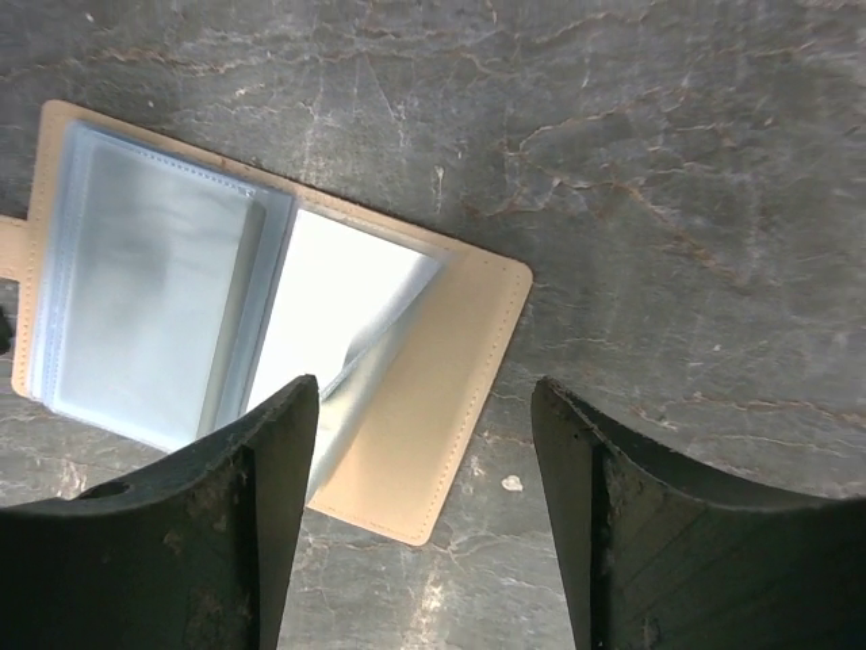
Relative to the TCP, is the beige folding card holder at [389, 484] off to the right?
No.
